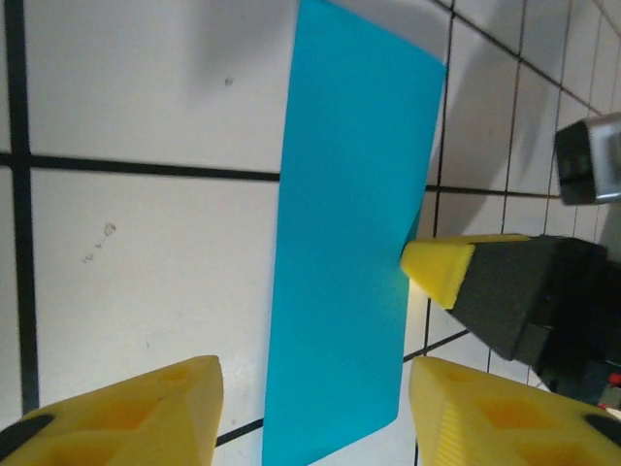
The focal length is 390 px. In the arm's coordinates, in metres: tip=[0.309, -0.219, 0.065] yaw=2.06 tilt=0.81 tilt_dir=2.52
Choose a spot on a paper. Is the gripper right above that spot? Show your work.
Paper: at (354, 243)
Where the gripper would land: (203, 317)
Error right in the image ≈ 0.077 m
Error up in the image ≈ 0.018 m
Image right, in the arm's axes = (cos(yaw), sin(yaw)) = (cos(2.06), sin(2.06)) = (-0.470, 0.883)
Image up, in the arm's axes = (-sin(yaw), cos(yaw)) = (-0.883, -0.470)
Move = error right × image right + error up × image up = 0.077 × (-0.470, 0.883) + 0.018 × (-0.883, -0.470) = (-0.052, 0.060) m
Target = tip + move = (0.309, -0.219) + (-0.052, 0.060) = (0.257, -0.159) m
Length of the move = √((-0.052)² + 0.060²) = 0.079 m
Lined up (within 0.02 m)? 0.079 ≥ 0.02, so no
